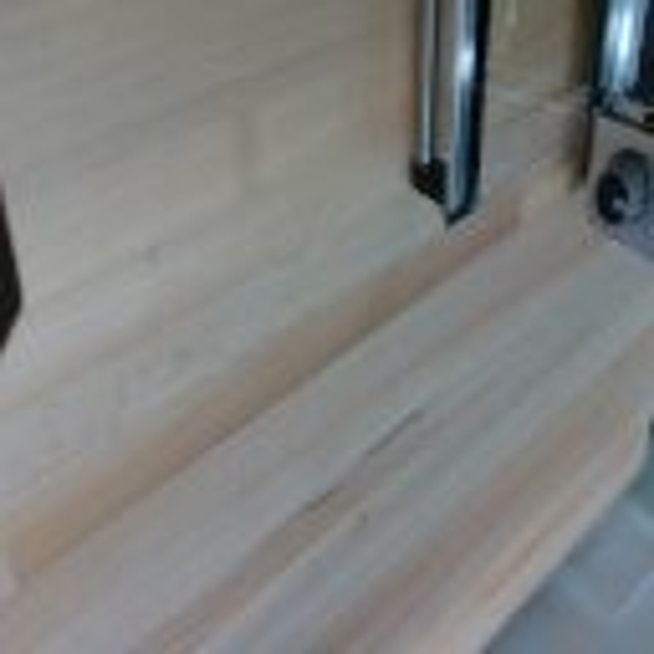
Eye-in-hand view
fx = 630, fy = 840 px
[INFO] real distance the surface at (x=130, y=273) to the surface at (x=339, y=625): 12 inches
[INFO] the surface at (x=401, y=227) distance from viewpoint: 17 inches
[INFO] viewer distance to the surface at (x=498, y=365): 22 inches
